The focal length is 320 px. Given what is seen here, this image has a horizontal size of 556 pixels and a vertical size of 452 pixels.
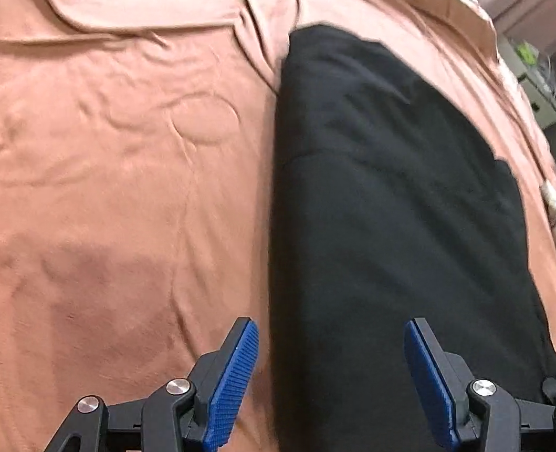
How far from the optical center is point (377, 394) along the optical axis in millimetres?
154

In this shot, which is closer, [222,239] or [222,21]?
[222,239]

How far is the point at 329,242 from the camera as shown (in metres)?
0.19

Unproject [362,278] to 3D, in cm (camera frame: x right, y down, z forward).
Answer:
(4.9, 3.1, 18.4)

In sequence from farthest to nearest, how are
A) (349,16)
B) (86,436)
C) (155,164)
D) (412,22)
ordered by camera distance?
(412,22) > (349,16) > (155,164) > (86,436)

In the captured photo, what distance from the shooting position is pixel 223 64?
0.917 ft

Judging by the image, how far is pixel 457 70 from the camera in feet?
1.71

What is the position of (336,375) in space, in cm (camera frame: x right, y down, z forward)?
(2.9, 7.9, 15.7)

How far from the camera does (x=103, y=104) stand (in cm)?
21.0

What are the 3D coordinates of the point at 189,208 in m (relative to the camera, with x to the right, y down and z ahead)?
(-0.059, -0.012, 0.211)

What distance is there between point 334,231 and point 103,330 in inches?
5.92

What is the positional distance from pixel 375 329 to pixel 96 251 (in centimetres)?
17.2

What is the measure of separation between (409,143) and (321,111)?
8.0cm

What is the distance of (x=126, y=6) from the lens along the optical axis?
26.4cm

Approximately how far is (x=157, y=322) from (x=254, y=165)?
134mm

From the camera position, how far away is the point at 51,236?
6.44 inches

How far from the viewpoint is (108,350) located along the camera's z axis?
0.512ft

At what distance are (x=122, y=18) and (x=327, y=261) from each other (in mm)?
309

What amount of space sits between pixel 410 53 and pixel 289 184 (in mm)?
416

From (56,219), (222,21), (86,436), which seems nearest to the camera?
(86,436)

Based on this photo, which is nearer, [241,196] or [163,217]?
[163,217]

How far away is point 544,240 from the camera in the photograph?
1.321 feet

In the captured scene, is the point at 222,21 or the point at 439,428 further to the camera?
the point at 222,21
